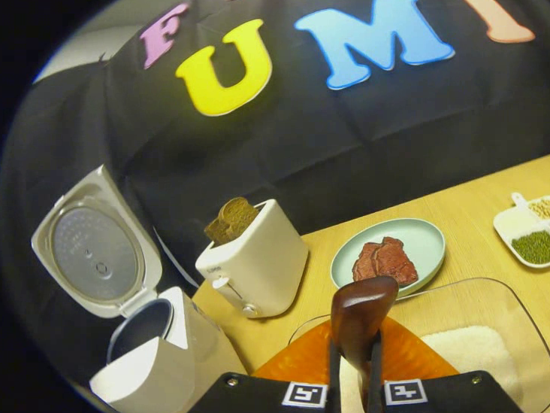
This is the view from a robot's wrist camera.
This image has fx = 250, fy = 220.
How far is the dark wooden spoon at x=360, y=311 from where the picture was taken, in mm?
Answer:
It's 80 millimetres away.
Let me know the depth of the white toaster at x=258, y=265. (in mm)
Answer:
Roughly 376 millimetres from the viewpoint.
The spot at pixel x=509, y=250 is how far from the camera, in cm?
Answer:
That's 21.4 centimetres.
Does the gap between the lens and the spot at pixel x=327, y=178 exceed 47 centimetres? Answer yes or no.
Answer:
yes
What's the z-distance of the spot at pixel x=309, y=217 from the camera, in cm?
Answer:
Close to 70.3 centimetres.
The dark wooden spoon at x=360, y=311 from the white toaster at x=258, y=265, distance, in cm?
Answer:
Close to 30.8 centimetres.
